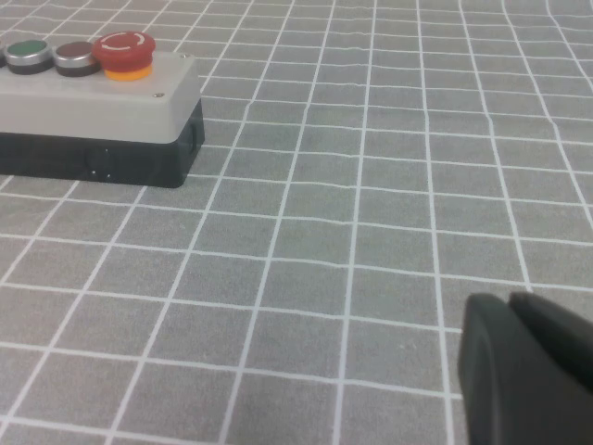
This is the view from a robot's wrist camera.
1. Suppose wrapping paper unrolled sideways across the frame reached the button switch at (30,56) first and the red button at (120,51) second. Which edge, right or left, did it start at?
Left
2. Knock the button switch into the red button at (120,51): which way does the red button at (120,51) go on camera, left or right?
Right
